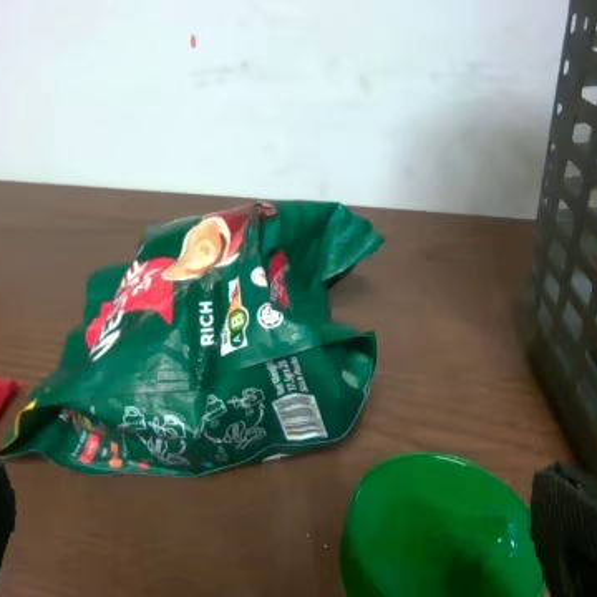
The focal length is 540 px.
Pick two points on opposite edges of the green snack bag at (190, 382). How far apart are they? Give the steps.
Physical size ≈ 16.2 cm
Edge pixels: (190, 218), (190, 475)
Size in the image = 475 - 218 = 257 px
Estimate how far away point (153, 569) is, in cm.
25.5
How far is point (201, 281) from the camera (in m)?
0.302
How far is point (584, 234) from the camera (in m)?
0.283
